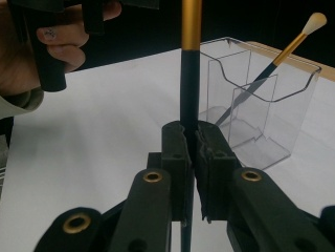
* **closest to lens, point 215,114 or the brush @ 190,79:** the brush @ 190,79
* **point-to-point distance the brush @ 190,79–point 66,138:** 26.8 cm
* **camera distance point 66,138 minus point 219,83:** 7.2 cm
* **point 124,131/point 242,228 farther from lens:** point 124,131
* **point 60,203 range from camera:** 22.1 cm
* **range point 147,153 to point 242,228:** 20.9 cm
* **range to point 147,153:** 27.0 cm
* **measured distance point 215,114 to point 124,131:** 12.6 cm
